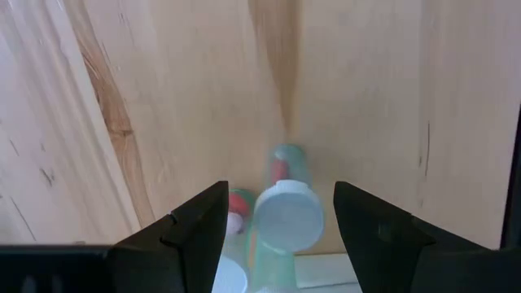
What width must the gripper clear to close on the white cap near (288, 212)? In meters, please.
About 0.027 meters
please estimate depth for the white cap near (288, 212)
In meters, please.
About 0.103 meters
